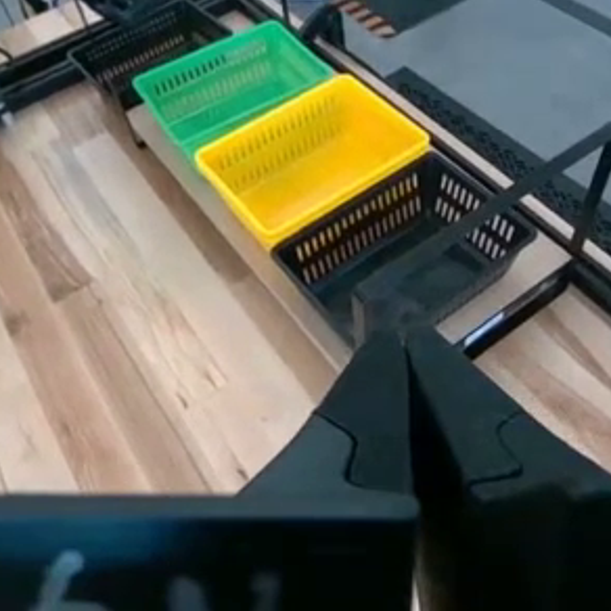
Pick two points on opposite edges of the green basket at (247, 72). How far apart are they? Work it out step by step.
True span: about 15.3 cm
Edges: (159, 123), (296, 38)
Span in pixels = sqrt((296 - 159)^2 + (123 - 38)^2) = 161 px
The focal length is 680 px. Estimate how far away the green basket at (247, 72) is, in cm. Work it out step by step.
Depth = focal length * true span / span in pixels = 680 * 15.3 / 161 = 64.6 cm
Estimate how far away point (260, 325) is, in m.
0.559
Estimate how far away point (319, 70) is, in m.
0.610
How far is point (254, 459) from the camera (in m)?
0.488
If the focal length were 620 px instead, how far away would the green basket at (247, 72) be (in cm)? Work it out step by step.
Depth = focal length * true span / span in pixels = 620 * 15.3 / 161 = 58.9 cm
